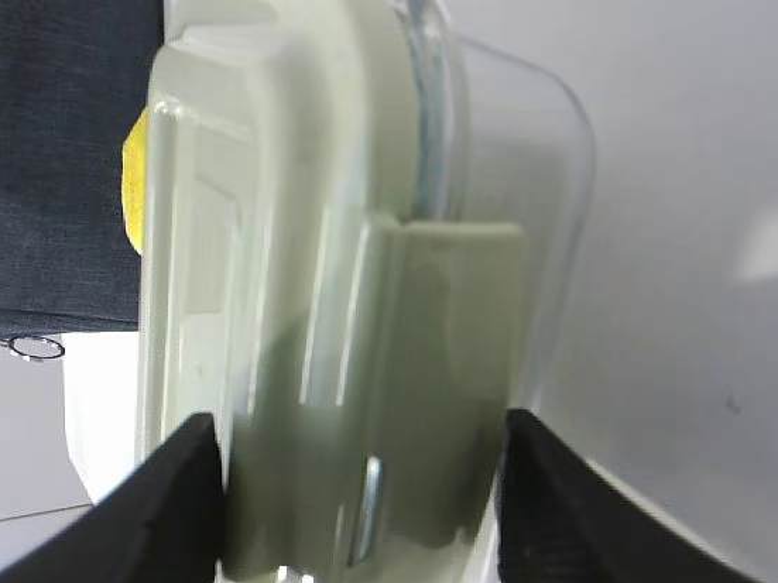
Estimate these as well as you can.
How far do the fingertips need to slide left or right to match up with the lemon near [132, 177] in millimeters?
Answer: 80 left
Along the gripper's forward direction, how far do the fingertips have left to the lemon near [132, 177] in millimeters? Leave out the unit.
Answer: 158
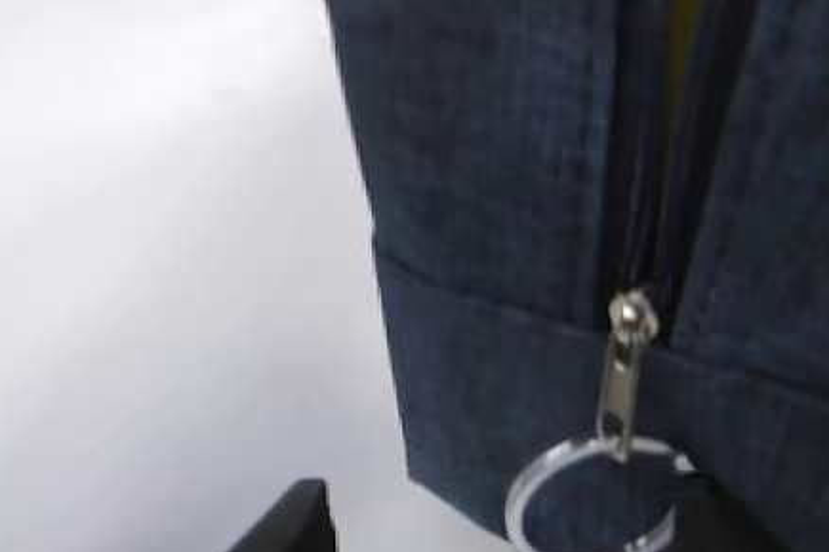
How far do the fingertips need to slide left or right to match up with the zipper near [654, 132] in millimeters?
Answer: 18 right
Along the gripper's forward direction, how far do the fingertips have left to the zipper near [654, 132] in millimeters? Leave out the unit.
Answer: 7
